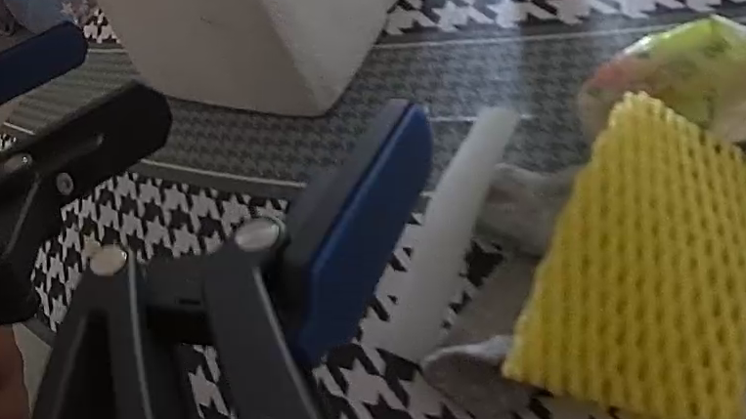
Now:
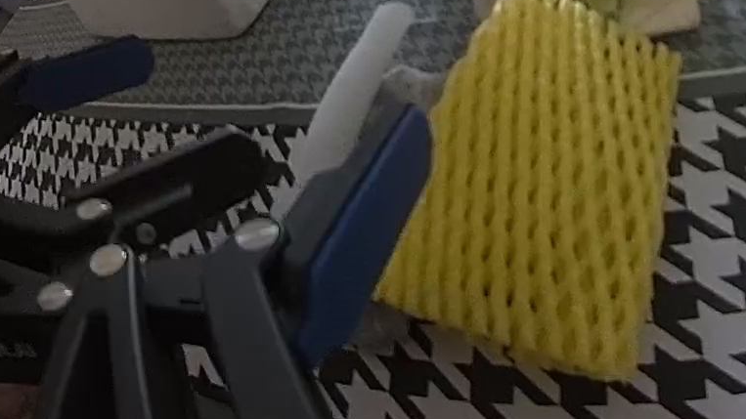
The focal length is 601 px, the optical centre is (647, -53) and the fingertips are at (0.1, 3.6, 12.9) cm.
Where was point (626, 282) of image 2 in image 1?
[733, 357]
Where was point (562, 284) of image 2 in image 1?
[684, 361]
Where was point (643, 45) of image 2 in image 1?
[736, 153]
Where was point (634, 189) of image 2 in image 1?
[737, 281]
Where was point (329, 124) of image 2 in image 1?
[445, 217]
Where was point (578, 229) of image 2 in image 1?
[696, 316]
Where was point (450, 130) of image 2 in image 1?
[581, 232]
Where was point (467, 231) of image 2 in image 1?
[601, 318]
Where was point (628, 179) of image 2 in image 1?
[732, 272]
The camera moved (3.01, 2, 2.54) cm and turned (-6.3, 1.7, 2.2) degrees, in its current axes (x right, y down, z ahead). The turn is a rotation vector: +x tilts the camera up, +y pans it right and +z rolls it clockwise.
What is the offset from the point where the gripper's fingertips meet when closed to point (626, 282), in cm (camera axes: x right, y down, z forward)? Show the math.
Same point in image 1: (733, 357)
Lens distortion: too large to triangulate
Depth ≈ 12.9 cm
Right of the camera ≈ -0.5 cm
Down from the camera ≈ 8.1 cm
From the fingertips = (right, down, depth) - fingertips = (-0.5, 8.1, 12.9) - (0.1, 3.6, 12.9) = (-0.6, 4.5, 0.0) cm
Between the fingers? no
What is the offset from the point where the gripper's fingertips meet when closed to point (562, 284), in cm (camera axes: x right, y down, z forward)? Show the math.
Same point in image 1: (684, 361)
Lens distortion: too large to triangulate
Depth ≈ 12.4 cm
Right of the camera ≈ -2.0 cm
Down from the camera ≈ 7.9 cm
From the fingertips = (right, down, depth) - fingertips = (-2.0, 7.9, 12.4) - (0.1, 3.6, 12.9) = (-2.1, 4.3, -0.5) cm
Between the fingers? no
